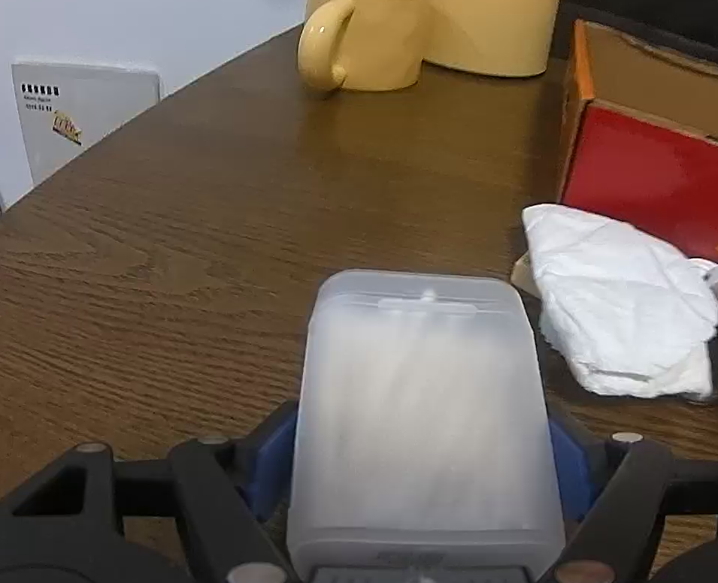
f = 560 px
From where the picture was taken, the point at column 116, row 0 is about 81 cm away.
The point at column 213, row 303 is at a depth of 22 cm.
Taking depth into account, the point at column 53, row 117 and the point at column 213, row 303 are 103 cm apart.
From where the picture was taken, the point at column 587, row 218 is about 23 cm away.
Seen from the camera, the point at column 53, row 117 lies at a depth of 99 cm.
The camera is separated from the point at column 107, row 37 by 86 cm.
From the viewpoint of this photo, the point at column 519, row 158 is 33 cm away.
